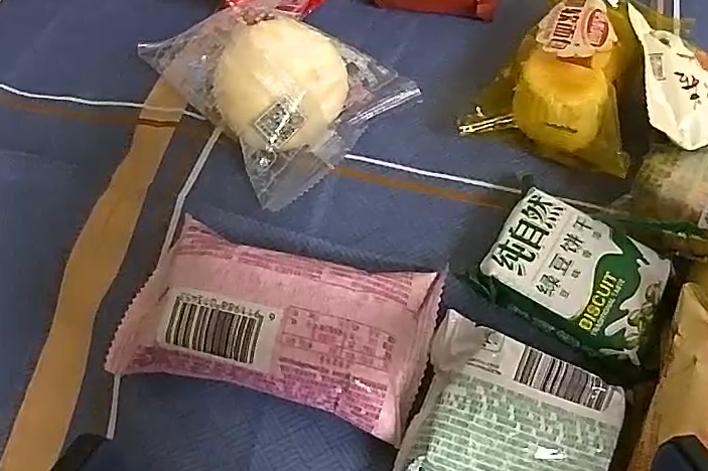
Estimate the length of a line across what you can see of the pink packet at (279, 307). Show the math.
True size ≈ 4.8 cm
Edges: (259, 391), (293, 254)
Size in pixels = √((293 - 259)² + (391 - 254)²) = 141 px
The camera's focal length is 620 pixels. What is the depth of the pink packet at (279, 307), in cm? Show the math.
Depth = focal length × true size / size in pixels = 620 × 4.8 / 141 = 21.1 cm
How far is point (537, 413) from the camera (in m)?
0.185
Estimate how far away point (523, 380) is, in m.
0.189
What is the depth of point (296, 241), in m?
0.248
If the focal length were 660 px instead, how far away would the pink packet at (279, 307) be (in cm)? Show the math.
Depth = focal length × true size / size in pixels = 660 × 4.8 / 141 = 22.5 cm
